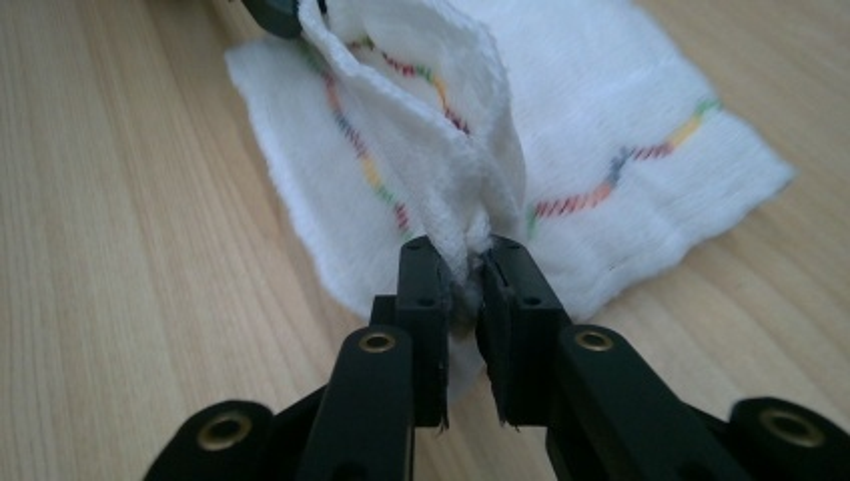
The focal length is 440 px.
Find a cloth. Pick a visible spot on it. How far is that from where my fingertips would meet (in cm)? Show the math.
Where the fingertips would meet: pixel (458, 265), depth ≈ 11.2 cm
Cloth: pixel (464, 119), depth ≈ 9.5 cm
Forward = object depth - fingertip depth = 9.5 - 11.2 = -1.7 cm
Right of the fingertips ≈ 0.0 cm
Down from the fingertips ≈ -3.3 cm
Total distance = √(forward² + right² + down²) = √((-1.7)² + 0.0² + (-3.3)²) = 3.7 cm
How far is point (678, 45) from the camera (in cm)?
18.0
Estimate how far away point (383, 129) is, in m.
0.104
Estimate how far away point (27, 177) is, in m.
0.151
